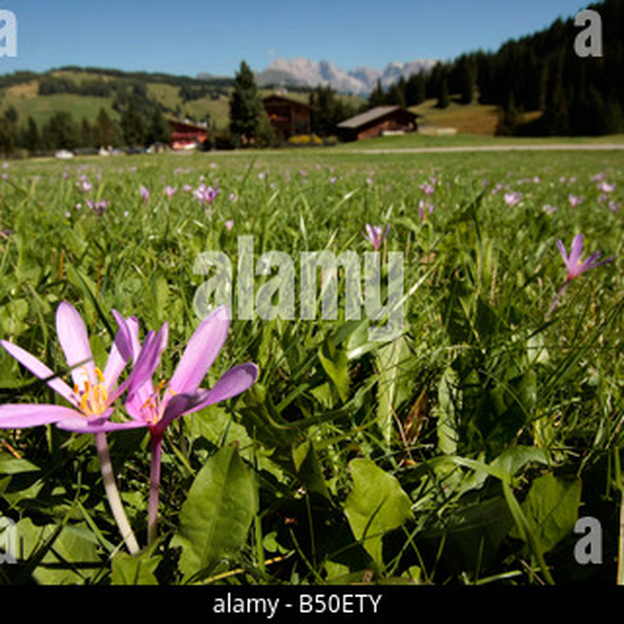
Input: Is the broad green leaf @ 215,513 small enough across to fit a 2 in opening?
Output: Yes.
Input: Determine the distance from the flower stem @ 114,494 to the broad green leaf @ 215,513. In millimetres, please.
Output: 41 mm.
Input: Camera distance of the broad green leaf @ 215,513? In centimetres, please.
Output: 21.9 cm.
